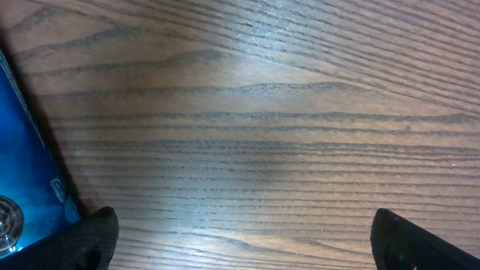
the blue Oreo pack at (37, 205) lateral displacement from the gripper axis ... left 10.4 cm
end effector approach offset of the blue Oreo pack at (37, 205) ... 2.4 cm
